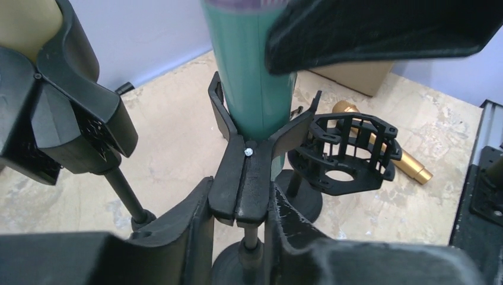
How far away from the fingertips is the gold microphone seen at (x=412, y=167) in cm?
44.7 cm
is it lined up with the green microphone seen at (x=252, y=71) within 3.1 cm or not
No
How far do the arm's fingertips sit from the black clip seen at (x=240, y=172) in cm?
2.6 cm
